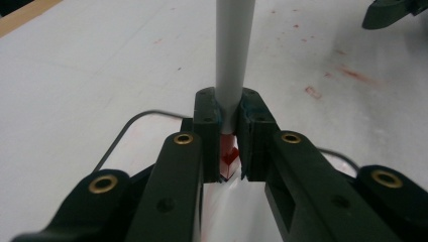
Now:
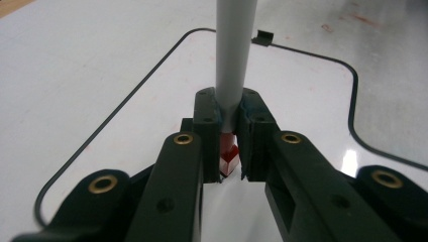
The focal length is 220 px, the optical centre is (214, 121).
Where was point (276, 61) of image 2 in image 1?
hidden
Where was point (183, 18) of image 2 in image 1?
[128, 91]
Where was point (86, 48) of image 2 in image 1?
out of view
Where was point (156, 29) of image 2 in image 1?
[91, 114]
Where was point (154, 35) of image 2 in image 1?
[88, 125]
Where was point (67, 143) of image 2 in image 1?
out of view
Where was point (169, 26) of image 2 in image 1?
[108, 107]
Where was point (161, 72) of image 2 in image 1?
hidden
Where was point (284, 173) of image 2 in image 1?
on the gripper
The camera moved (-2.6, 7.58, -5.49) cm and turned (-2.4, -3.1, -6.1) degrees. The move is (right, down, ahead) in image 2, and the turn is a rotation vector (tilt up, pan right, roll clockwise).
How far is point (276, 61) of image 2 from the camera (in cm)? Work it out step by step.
In image 1: hidden, so can't triangulate
Estimated depth ≈ 19.6 cm
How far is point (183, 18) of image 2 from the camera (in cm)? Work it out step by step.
In image 1: (128, 91)
Lens distortion: small
With the camera's turn undone = (128, 91) rotated by (2.4, 3.1, 6.1) degrees = (145, 74)
Parallax in y = 74 − 18 = 56 px
Pixels from centre = 74 − 121 = -47 px
Depth = (focal length × move down − pixels from centre × move ahead) / parallax = (220 × 7.58 − (-47) × (-5.49)) / 56 = (1667.6 − 258.03) / 56 = 1409.57 / 56 = 25.2 cm
